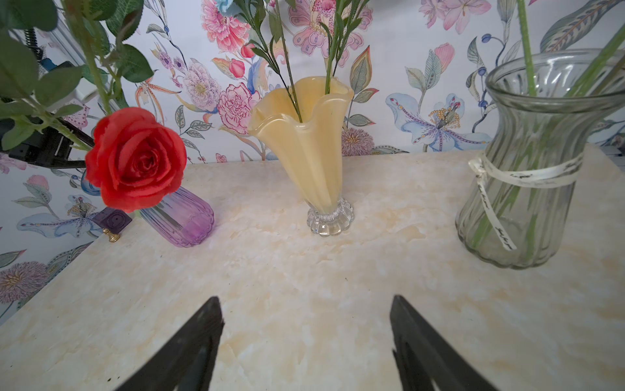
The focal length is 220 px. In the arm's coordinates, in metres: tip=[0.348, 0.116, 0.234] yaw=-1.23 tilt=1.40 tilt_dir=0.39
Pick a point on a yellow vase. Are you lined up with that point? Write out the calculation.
Yellow vase: at (314, 152)
Where the gripper would land if lowered vertically: below the image
Error right in the image ≈ -0.002 m
Error up in the image ≈ 0.202 m
Image right, in the arm's axes = (cos(yaw), sin(yaw)) = (cos(-1.23), sin(-1.23)) = (0.334, -0.942)
Image up, in the arm's axes = (-sin(yaw), cos(yaw)) = (0.942, 0.334)
Move = error right * image right + error up * image up = -0.002 * (0.334, -0.942) + 0.202 * (0.942, 0.334) = (0.190, 0.069) m
Target = tip + move = (0.348, 0.116) + (0.190, 0.069) = (0.538, 0.185) m
Distance to move = sqrt(0.190^2 + 0.069^2) = 0.202 m
Lined up (within 0.02 m)? 0.202 >= 0.02, so no
